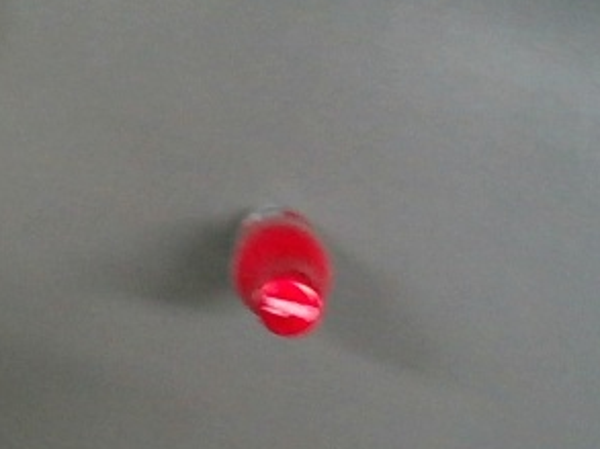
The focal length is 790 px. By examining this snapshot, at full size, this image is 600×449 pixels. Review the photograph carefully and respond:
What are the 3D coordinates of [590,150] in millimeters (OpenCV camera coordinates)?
(191, -48, 547)

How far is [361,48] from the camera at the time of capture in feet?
1.72

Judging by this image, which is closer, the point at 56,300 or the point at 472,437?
the point at 56,300

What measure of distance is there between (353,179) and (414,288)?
0.09m

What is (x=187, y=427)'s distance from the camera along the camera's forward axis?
0.55 m

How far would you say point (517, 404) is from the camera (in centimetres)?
56.7

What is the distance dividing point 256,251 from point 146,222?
0.14 meters

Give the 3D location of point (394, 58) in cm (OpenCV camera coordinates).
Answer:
(5.9, -10.7, 52.7)

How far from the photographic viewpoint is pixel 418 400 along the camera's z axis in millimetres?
560

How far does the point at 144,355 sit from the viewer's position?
1.769ft

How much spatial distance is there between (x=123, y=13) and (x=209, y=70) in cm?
6.6

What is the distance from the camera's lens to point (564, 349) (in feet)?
1.85

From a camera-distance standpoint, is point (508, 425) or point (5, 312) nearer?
point (5, 312)

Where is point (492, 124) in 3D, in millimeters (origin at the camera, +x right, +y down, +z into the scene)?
(125, -65, 539)

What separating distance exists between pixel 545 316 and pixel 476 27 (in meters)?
0.20

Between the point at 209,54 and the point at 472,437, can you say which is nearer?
the point at 209,54

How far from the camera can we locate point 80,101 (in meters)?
0.51

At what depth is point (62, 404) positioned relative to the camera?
538mm

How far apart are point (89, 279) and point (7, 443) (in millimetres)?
136

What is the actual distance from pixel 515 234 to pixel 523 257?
1.7 centimetres

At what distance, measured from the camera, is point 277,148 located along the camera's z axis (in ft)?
1.73
